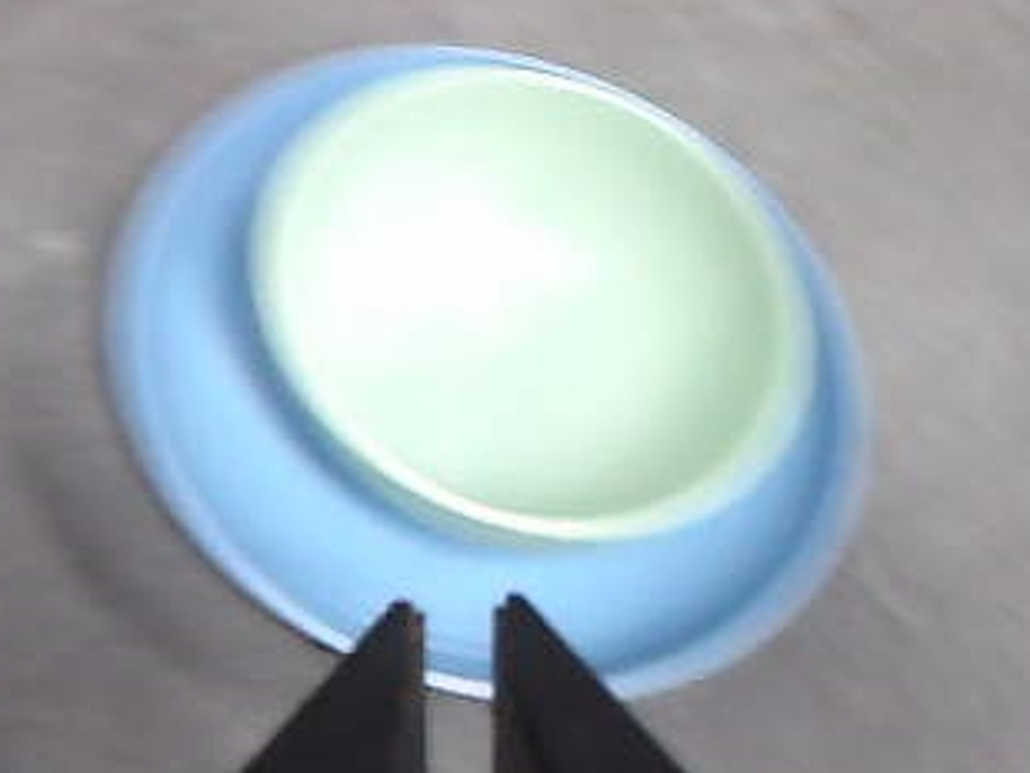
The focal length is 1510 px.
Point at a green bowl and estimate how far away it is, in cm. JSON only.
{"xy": [528, 294], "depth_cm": 43.2}
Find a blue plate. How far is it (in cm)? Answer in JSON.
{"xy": [661, 611], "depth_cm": 38.5}
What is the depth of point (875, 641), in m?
0.407
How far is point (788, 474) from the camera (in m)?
0.409
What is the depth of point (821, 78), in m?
0.518
